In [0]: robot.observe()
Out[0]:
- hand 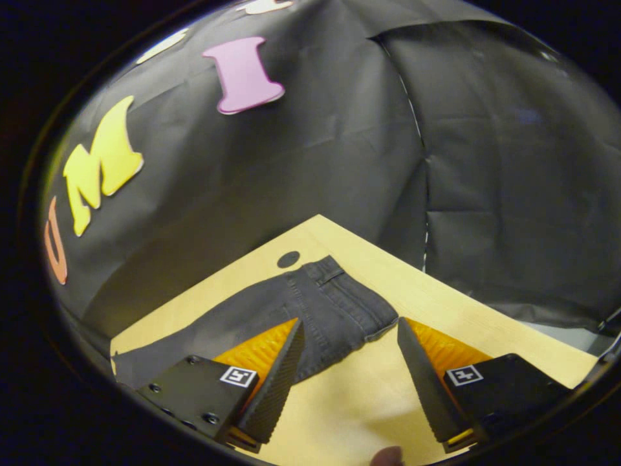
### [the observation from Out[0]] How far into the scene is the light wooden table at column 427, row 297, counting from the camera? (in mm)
205 mm.

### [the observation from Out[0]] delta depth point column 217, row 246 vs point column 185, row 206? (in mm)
80 mm.

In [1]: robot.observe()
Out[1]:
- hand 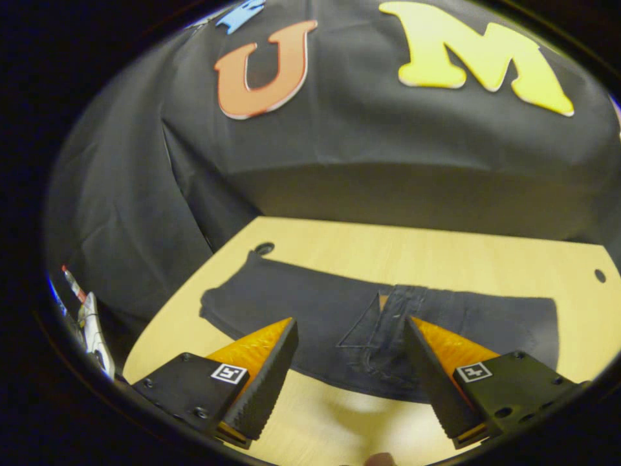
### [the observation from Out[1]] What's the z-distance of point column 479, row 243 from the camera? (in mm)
359 mm.

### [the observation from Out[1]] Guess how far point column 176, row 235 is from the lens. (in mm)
726 mm.

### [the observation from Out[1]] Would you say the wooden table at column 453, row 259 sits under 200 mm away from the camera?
Nope.

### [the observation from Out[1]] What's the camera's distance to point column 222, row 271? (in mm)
463 mm.

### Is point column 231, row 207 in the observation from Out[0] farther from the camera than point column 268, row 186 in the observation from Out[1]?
Nope.

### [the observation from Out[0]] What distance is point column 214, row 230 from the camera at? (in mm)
469 mm.

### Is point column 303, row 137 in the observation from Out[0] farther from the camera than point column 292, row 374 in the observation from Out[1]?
Yep.

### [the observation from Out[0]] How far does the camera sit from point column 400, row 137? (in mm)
521 mm.

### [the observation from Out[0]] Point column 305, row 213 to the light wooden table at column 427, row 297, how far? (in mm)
410 mm.

